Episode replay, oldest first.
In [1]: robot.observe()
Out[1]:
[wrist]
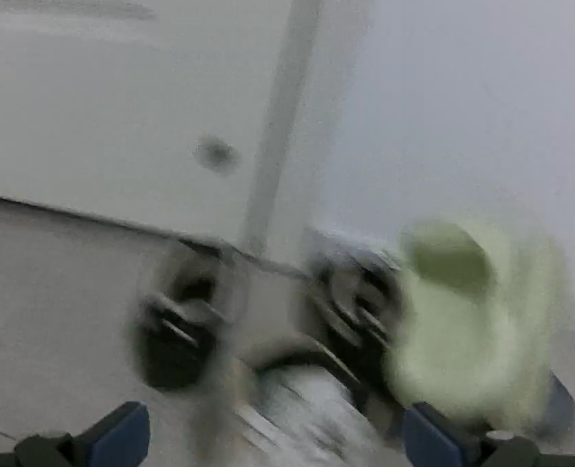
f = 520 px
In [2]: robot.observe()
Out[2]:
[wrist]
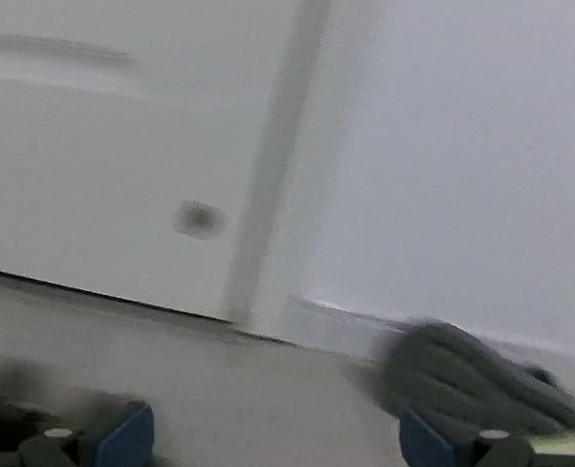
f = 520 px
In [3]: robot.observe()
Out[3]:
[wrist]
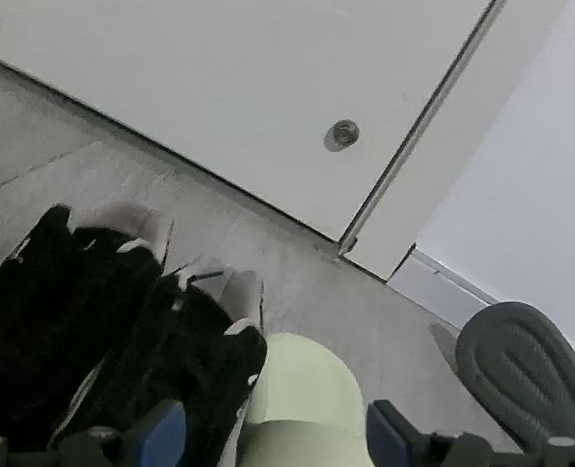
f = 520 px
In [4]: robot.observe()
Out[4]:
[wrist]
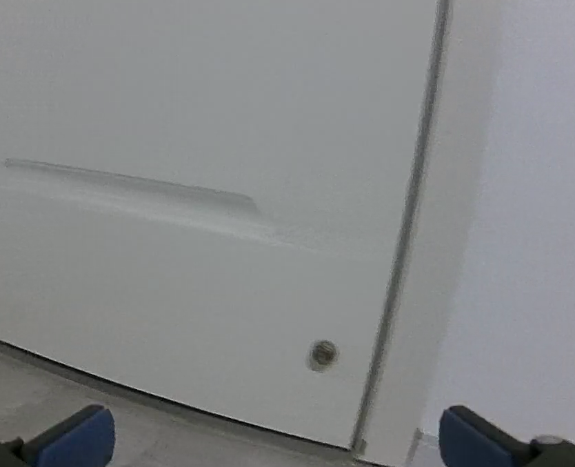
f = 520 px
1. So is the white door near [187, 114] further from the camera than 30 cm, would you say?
Yes.
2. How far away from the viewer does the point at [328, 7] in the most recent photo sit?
60.8 cm.
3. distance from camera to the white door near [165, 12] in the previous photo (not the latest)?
53.9 cm.
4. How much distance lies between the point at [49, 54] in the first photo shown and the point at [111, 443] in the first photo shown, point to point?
63.1 cm.
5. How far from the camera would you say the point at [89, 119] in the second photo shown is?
55.6 cm.
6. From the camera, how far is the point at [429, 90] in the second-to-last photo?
52.5 cm.
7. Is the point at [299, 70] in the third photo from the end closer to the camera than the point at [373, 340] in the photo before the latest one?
No.
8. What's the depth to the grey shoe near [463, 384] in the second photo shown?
50.7 cm.
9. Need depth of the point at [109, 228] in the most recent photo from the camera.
68.0 cm.
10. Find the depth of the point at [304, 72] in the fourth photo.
62.0 cm.
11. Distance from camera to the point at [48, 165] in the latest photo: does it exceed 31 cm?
Yes.
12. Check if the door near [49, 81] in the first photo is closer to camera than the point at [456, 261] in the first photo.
No.
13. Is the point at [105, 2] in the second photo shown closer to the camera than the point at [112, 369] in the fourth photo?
Yes.
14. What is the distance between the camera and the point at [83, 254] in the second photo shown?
59.6 cm.
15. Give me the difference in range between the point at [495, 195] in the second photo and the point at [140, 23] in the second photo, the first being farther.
11.4 cm.
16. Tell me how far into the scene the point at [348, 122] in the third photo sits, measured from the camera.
55.2 cm.
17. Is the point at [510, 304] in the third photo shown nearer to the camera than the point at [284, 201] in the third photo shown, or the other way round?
The point at [510, 304] in the third photo shown.
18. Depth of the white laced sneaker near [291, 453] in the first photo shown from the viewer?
27.1 cm.
